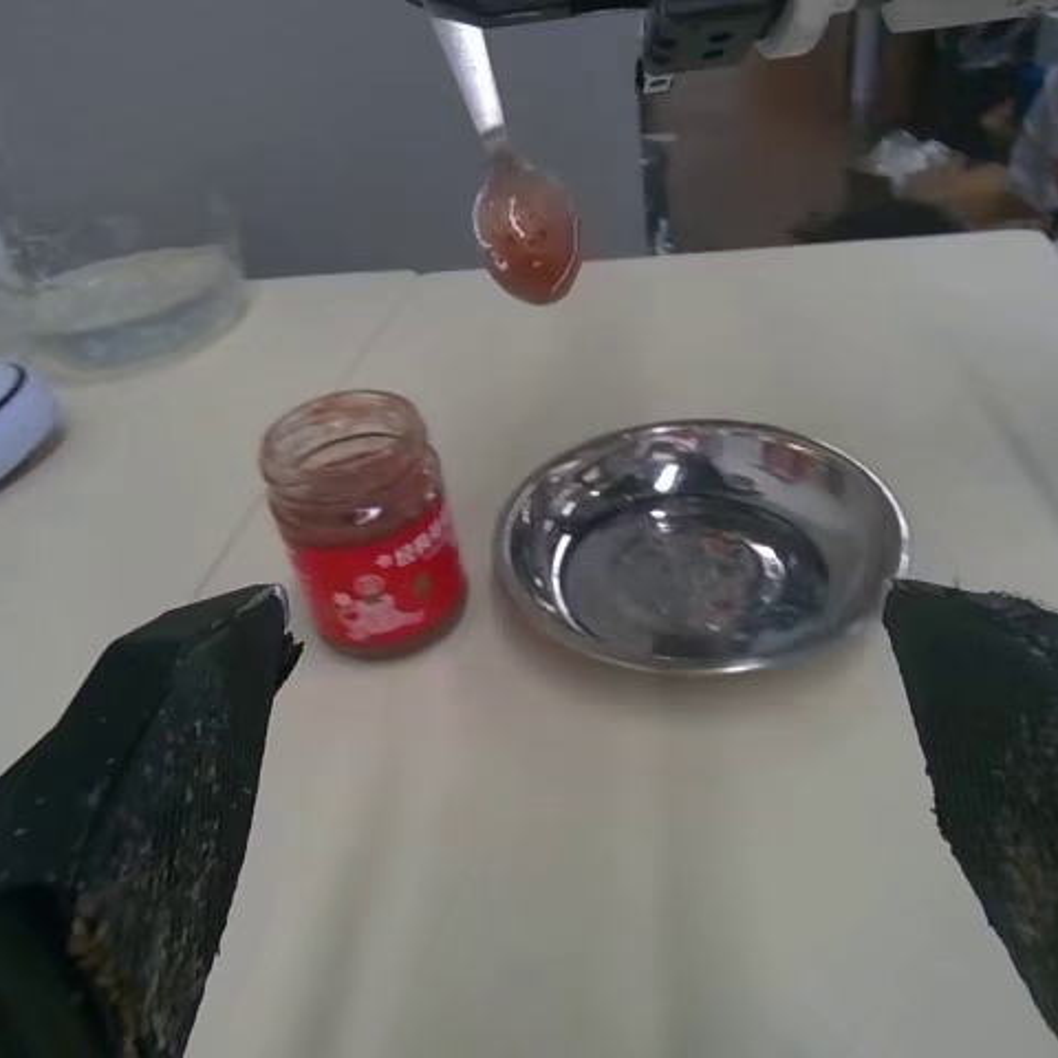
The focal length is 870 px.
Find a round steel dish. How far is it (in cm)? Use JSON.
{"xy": [704, 545], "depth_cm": 32.5}
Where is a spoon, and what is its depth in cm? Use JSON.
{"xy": [523, 210], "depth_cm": 22.8}
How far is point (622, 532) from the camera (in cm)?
33.5
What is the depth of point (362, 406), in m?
0.293
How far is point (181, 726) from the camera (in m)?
0.070
